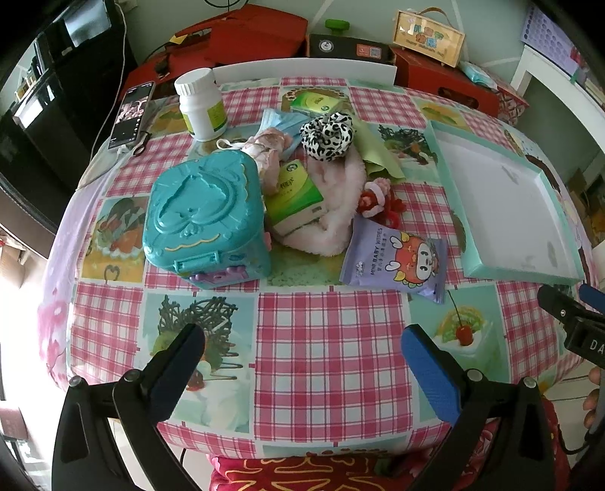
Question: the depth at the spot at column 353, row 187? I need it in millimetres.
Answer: around 187 millimetres

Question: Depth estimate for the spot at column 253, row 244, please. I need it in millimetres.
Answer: around 130 millimetres

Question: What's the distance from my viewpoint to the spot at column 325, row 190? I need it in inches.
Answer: around 7.8 inches

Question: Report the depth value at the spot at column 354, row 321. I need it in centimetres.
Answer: around 17.6 centimetres

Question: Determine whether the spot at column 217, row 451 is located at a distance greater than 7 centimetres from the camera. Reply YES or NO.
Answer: YES

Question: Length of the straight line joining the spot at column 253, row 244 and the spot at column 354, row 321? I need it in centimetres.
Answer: around 10.1 centimetres

